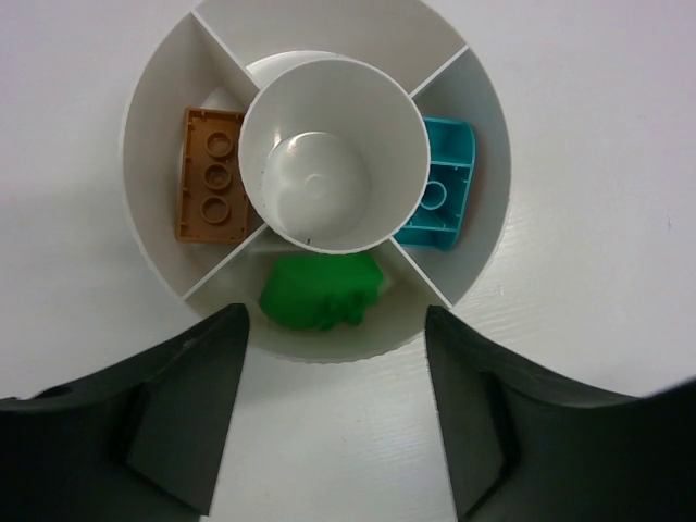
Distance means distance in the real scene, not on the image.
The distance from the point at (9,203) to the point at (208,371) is 8 in.
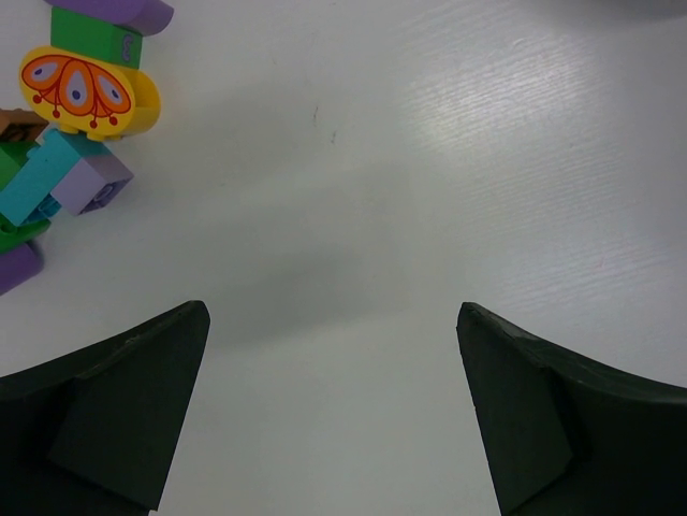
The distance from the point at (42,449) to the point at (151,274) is 9 in.
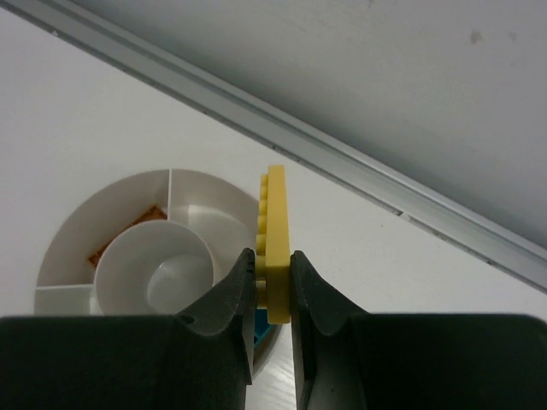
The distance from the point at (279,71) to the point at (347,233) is 7 in.
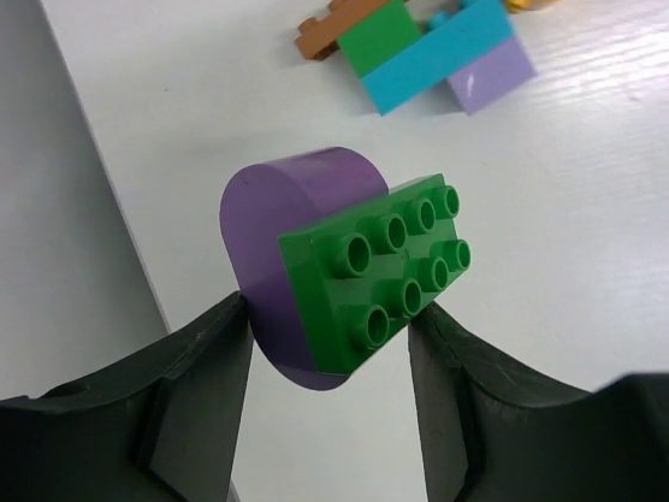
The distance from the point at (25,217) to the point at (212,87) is 7 in.
